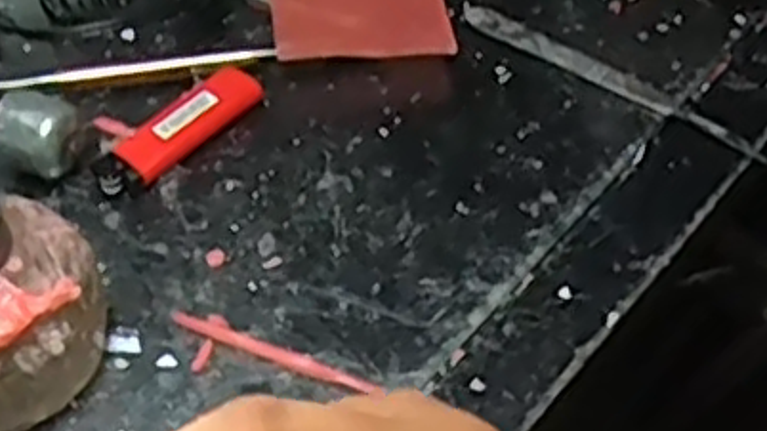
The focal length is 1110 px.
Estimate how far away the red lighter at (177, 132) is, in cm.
45.1
